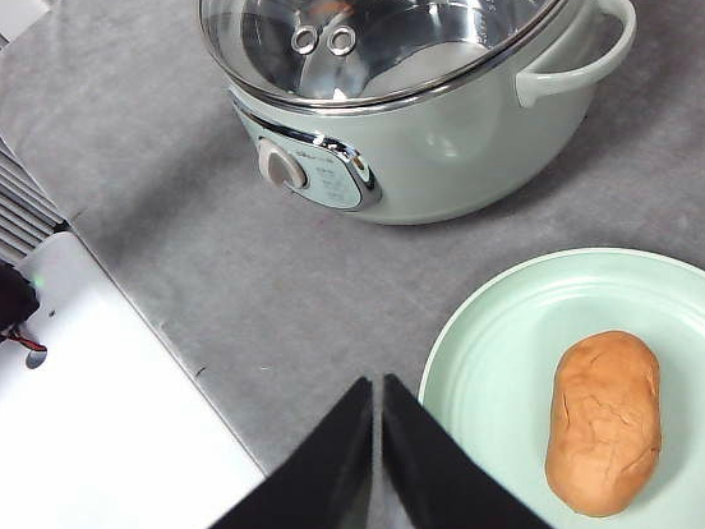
Give the pixel coordinates of a potato. -> (606, 422)
Can you see a green plate? (Y/N) -> Y
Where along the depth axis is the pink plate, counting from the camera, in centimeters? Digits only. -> not visible
